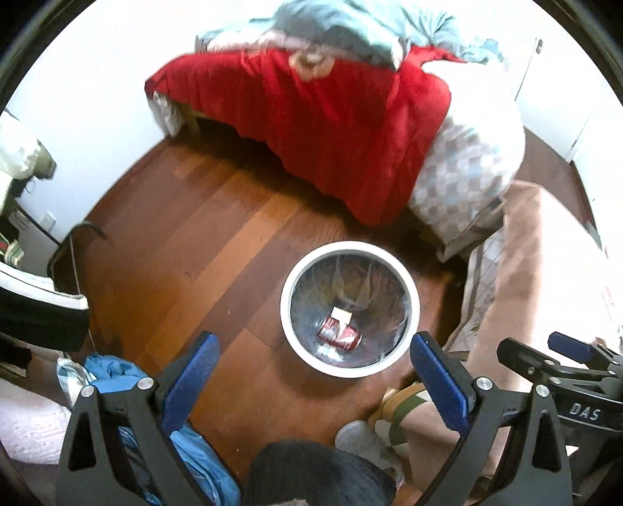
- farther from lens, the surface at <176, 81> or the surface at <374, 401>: The surface at <176, 81>
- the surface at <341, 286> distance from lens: 0.578 m
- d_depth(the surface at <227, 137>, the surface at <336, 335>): 0.504 m
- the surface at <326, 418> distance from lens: 0.546 m
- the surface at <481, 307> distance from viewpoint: 0.422 m
